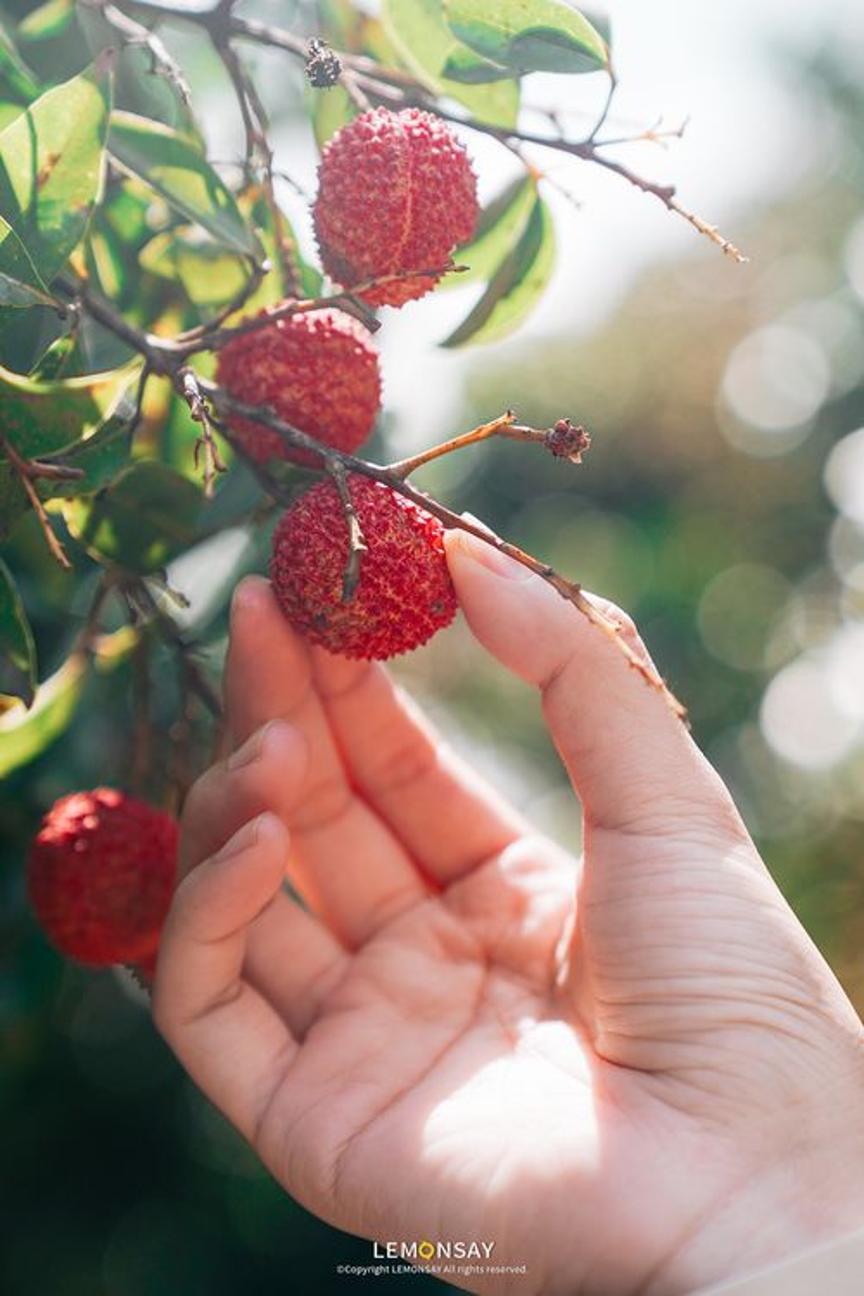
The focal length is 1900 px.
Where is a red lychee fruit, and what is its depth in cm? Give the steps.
Pixel: (393, 201)
Edge pixels: (370, 303), (413, 109)
Span in pixels = sqrt((413 - 370)**2 + (303 - 109)**2) = 199 px
Real span ~ 3.3 cm
Depth = focal length * real span / span in pixels = 1900 * 3.3 / 199 = 31.5 cm
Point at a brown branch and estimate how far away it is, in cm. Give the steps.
Pixel: (422, 97)
Edge pixels: (232, 21), (743, 256)
Span in pixels = sqrt((743 - 232)**2 + (256 - 21)**2) = 562 px
Real span ~ 10.1 cm
Depth = focal length * real span / span in pixels = 1900 * 10.1 / 562 = 34.1 cm
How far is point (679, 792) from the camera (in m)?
0.31
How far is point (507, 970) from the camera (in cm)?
37.5
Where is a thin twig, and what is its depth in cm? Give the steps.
Pixel: (458, 524)
Edge pixels: (209, 389), (683, 707)
Span in pixels = sqrt((683 - 209)**2 + (707 - 389)**2) = 571 px
Real span ~ 8.7 cm
Depth = focal length * real span / span in pixels = 1900 * 8.7 / 571 = 28.9 cm
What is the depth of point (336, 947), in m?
0.38
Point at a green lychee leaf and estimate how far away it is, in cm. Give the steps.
Pixel: (180, 178)
Edge pixels: (113, 114), (261, 254)
Span in pixels = sqrt((261 - 113)**2 + (254 - 114)**2) = 204 px
Real span ~ 3.5 cm
Depth = focal length * real span / span in pixels = 1900 * 3.5 / 204 = 32.6 cm
